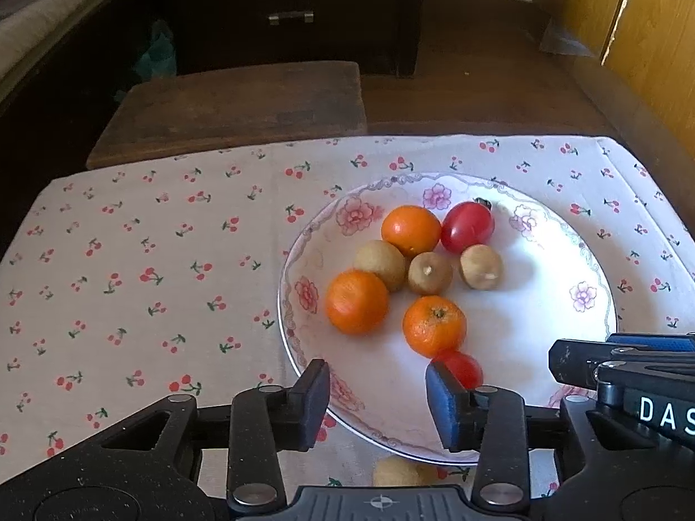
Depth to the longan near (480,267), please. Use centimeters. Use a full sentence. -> Seen from the camera, the longan near (480,267) lies at a depth of 23.4 centimeters.
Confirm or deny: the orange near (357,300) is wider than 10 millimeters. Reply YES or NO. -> YES.
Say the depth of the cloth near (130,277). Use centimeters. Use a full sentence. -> The range from the camera to the cloth near (130,277) is 25.0 centimeters.
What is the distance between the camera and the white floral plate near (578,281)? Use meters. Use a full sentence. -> The white floral plate near (578,281) is at a depth of 0.234 meters.
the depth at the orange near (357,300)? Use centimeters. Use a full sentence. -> The distance between the lens and the orange near (357,300) is 21.5 centimeters.
